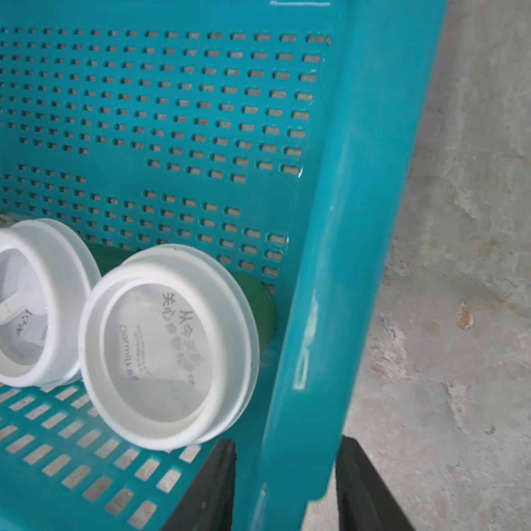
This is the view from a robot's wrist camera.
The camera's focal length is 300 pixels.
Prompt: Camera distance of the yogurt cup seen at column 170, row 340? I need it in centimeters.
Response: Approximately 12.3 centimeters.

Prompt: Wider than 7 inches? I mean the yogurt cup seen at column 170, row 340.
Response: no

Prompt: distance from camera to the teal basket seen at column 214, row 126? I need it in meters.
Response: Maybe 0.191 meters.

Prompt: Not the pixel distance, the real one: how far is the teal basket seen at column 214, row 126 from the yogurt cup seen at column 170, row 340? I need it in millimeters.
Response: It comes to 133 millimeters.

